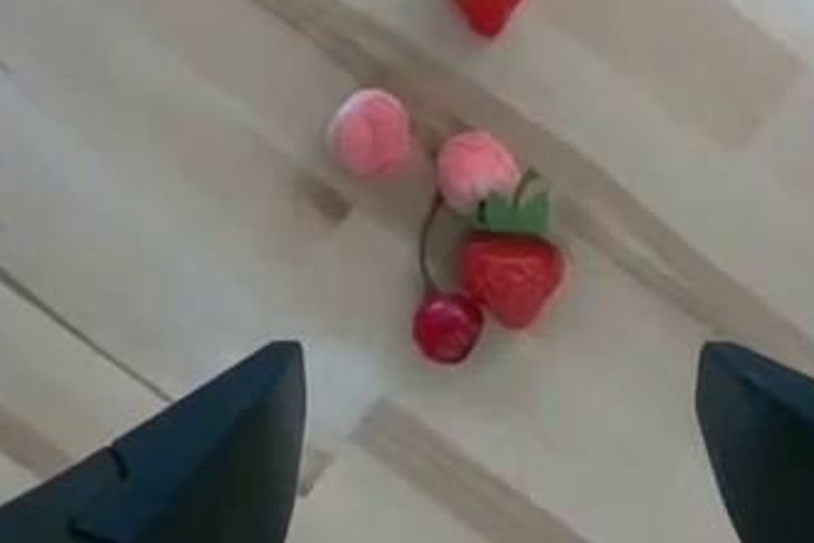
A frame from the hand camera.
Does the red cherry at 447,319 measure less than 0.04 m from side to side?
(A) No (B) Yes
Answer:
B
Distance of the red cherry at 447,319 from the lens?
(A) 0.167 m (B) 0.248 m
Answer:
B
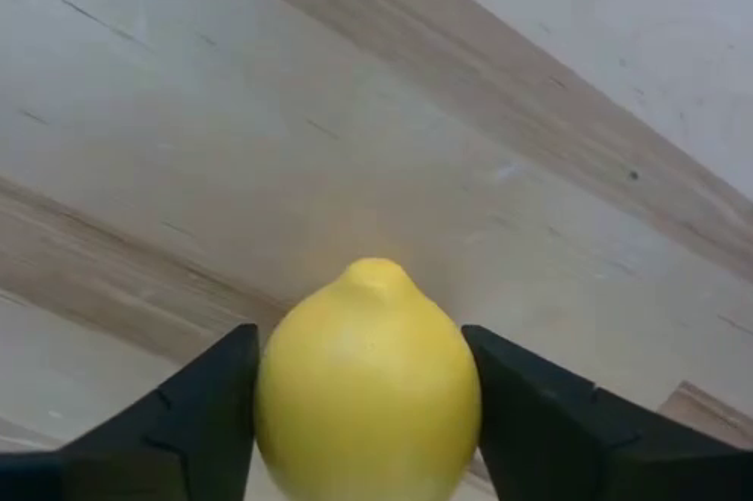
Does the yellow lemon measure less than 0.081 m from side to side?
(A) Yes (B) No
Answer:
A
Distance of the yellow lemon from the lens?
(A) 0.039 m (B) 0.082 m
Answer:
B
